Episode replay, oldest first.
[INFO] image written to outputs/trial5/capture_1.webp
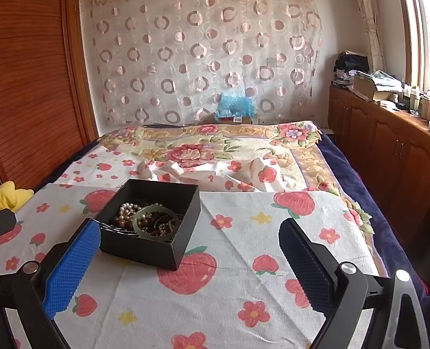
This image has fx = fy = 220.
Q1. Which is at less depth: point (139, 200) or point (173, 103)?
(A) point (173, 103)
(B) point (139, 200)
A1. (B)

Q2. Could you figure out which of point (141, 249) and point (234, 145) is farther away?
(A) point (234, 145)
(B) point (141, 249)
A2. (A)

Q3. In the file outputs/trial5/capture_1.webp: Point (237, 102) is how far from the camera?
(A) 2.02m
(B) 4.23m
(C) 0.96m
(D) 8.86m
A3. (A)

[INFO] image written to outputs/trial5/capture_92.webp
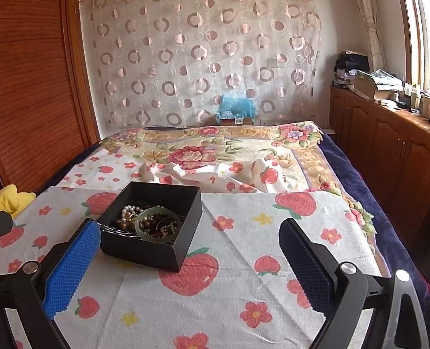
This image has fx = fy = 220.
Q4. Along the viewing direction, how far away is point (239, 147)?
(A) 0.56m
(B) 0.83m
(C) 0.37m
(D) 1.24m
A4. (D)

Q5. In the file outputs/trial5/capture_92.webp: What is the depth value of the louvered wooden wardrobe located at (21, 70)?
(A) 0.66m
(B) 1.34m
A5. (A)

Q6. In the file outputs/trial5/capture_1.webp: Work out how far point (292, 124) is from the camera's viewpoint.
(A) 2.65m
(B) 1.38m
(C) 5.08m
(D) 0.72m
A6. (B)

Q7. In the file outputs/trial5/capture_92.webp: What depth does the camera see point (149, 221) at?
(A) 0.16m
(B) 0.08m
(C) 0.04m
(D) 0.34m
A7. (D)

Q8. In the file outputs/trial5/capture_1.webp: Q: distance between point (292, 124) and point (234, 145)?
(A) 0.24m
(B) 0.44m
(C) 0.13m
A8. (B)

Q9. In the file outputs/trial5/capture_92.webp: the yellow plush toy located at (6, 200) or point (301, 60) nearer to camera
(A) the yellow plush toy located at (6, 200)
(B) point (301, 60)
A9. (A)

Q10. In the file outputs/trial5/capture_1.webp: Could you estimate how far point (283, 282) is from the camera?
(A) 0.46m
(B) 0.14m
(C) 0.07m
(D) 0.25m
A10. (D)

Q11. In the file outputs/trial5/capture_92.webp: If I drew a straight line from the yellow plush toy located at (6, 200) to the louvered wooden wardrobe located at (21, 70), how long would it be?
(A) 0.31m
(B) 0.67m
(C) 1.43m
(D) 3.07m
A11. (B)

